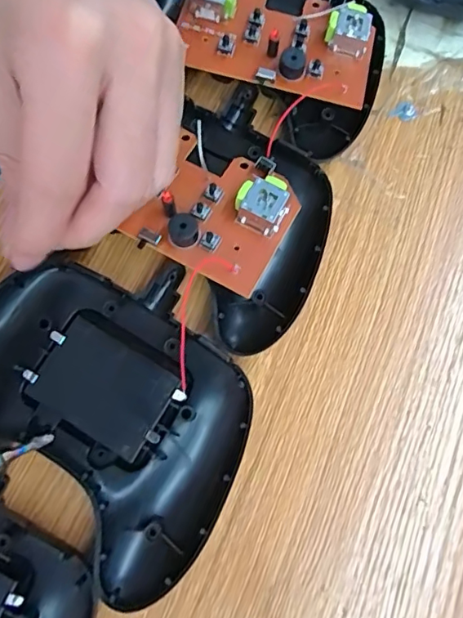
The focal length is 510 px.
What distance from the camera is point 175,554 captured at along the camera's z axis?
0.207 meters

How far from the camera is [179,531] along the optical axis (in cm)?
21.1

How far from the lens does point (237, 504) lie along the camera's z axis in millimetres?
217

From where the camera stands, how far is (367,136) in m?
0.240

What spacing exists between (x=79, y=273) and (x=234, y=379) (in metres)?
0.079

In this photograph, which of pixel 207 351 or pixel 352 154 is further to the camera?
pixel 352 154

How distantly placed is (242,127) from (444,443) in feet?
0.539

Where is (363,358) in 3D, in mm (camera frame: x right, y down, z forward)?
(58, 20, 223)

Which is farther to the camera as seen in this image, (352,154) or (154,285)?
(352,154)

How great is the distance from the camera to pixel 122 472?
0.213 metres

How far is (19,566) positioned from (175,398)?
7.9 cm

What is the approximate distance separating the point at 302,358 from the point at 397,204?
8.5 centimetres

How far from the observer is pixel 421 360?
22.1 centimetres

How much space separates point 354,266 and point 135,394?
107 millimetres

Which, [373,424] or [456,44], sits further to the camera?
[456,44]

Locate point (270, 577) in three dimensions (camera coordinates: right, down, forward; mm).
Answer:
(17, 99, 212)

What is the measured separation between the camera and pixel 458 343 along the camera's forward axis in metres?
0.221

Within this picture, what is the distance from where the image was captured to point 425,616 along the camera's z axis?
0.675 ft

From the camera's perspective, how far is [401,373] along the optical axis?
221mm

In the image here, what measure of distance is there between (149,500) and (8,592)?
0.053 meters

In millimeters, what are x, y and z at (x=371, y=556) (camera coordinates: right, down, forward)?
(56, 93, 211)
